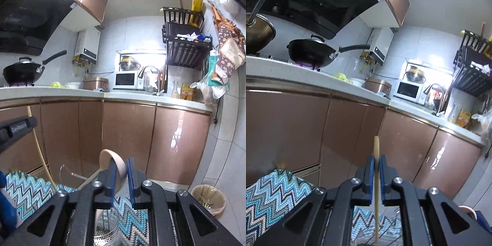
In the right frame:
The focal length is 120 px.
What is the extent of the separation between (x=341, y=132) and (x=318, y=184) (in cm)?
31.0

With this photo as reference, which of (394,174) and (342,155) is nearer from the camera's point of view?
(394,174)

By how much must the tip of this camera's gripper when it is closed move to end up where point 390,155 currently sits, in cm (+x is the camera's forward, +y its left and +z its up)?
(81.5, -17.5, -24.0)

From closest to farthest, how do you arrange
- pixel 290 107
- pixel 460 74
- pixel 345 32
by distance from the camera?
pixel 290 107
pixel 460 74
pixel 345 32

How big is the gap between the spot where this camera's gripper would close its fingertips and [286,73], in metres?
0.307

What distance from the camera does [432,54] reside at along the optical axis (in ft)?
3.909

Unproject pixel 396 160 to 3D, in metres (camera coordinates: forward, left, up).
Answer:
(0.919, -0.234, -0.319)

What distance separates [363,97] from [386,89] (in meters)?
0.797

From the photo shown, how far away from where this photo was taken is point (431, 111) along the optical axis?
1185mm

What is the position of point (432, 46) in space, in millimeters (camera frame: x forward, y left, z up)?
(1167, -854, 1087)

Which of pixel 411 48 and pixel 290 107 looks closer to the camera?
pixel 290 107

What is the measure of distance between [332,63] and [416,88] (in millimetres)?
989

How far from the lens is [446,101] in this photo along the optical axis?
3.745 ft

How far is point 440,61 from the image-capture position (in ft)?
3.771

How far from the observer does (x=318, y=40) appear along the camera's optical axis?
52.0cm

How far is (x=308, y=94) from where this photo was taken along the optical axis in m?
0.331

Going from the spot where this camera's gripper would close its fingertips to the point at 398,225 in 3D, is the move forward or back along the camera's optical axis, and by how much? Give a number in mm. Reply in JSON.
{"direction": "forward", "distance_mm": 102}

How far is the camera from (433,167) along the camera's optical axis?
0.770 metres

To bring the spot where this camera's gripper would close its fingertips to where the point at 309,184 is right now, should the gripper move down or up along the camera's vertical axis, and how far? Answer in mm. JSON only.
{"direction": "down", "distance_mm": 152}

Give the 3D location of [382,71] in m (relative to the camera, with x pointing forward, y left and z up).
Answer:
(1.517, -0.179, 0.733)

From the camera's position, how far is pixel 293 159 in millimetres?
348

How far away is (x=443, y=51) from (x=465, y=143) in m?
1.262

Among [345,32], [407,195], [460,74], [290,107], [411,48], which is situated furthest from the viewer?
[411,48]

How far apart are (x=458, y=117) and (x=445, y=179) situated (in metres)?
0.748

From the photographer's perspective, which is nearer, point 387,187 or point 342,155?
point 387,187

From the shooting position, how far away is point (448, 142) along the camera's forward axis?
71.4 cm

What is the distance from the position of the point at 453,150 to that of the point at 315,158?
0.908 m
